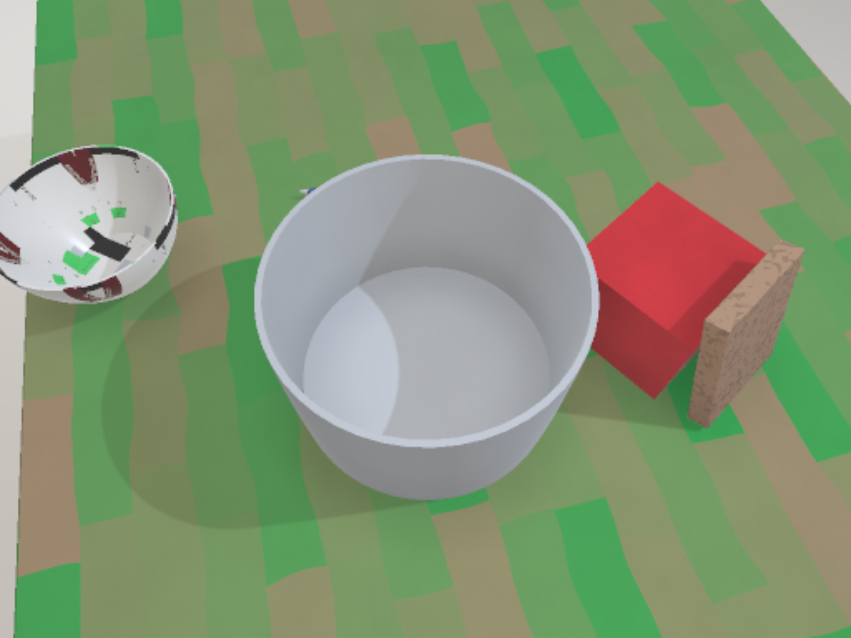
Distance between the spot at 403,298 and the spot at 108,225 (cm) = 24.3
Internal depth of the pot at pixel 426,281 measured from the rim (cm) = 11.4
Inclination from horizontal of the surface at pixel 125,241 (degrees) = 1
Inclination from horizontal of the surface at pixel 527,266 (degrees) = 88
